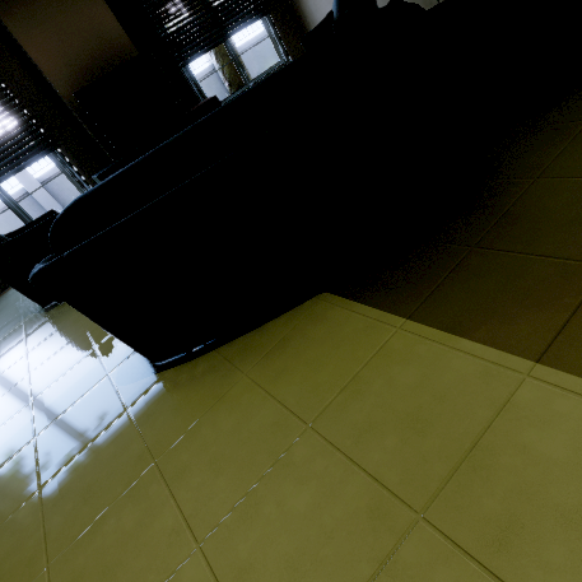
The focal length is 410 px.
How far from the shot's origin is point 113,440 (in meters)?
1.92

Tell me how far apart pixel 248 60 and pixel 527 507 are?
15.5 m

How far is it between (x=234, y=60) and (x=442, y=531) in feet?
26.3

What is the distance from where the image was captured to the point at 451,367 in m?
1.27

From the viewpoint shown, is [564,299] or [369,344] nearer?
[564,299]

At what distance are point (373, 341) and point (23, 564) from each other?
5.28ft

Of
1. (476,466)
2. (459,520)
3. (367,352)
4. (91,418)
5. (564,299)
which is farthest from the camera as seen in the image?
(91,418)

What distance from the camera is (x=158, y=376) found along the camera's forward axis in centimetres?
217

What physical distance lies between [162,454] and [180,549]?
465mm

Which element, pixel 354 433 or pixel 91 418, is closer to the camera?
pixel 354 433

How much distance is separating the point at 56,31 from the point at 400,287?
6619mm

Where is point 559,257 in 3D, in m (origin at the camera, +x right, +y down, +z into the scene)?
(0.95, -0.11, 1.39)

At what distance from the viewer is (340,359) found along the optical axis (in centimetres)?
156

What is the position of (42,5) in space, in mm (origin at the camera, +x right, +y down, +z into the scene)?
(-3237, -3715, 5923)

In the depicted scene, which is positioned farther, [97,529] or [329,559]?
[97,529]

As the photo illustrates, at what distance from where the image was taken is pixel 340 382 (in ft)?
4.80

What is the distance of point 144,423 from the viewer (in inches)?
74.8

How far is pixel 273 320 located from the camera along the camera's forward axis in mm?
2022

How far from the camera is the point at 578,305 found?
1.20 meters

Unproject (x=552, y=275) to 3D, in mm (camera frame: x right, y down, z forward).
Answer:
(899, -47, 1346)

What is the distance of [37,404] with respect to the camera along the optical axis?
2.66 meters

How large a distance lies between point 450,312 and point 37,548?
1.85 meters

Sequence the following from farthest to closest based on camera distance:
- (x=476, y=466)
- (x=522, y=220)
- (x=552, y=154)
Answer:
(x=552, y=154), (x=522, y=220), (x=476, y=466)
